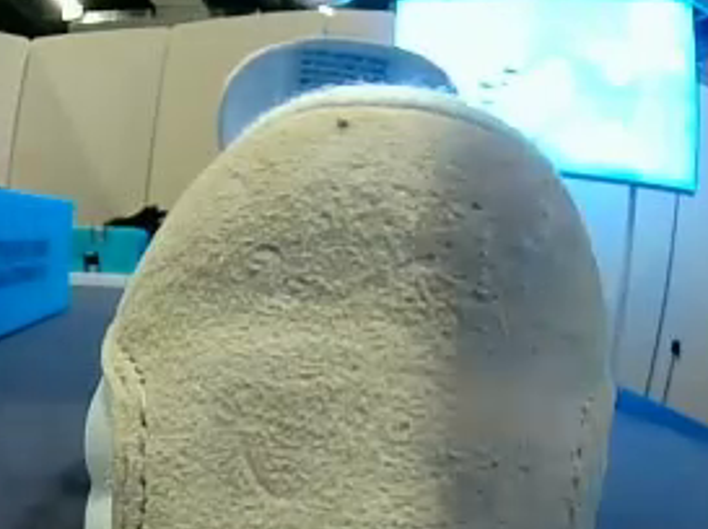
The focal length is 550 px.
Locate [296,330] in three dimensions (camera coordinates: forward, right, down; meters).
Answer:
(0.068, -0.007, 0.008)

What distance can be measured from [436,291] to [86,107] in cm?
281.9

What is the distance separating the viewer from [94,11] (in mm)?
4458

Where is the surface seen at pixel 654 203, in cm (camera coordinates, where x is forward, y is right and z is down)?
(223.2, 136.0, -33.0)

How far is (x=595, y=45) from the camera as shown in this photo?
1.550 meters

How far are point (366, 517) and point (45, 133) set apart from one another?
292.9 cm

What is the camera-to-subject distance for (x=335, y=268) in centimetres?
7.1

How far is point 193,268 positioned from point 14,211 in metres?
0.489

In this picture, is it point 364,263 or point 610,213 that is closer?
point 364,263

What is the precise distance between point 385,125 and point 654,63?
5.824 ft

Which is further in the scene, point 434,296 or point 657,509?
point 657,509

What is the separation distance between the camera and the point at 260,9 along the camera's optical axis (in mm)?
4437

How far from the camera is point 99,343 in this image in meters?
0.472

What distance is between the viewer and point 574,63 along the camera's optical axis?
1590mm

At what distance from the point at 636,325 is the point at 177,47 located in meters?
2.465

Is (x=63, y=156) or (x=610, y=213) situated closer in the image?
(x=610, y=213)

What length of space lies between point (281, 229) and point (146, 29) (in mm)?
2808

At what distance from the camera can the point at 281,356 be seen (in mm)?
67

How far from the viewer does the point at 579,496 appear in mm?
68

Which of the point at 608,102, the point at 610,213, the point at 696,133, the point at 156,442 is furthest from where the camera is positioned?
the point at 610,213

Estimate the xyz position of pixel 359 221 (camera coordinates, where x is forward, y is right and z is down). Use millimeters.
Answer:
(72, 1, -6)

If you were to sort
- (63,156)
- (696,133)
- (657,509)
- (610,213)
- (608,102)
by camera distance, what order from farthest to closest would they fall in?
(63,156) > (610,213) > (608,102) > (696,133) > (657,509)

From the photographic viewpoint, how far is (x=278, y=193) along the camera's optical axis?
0.073 m
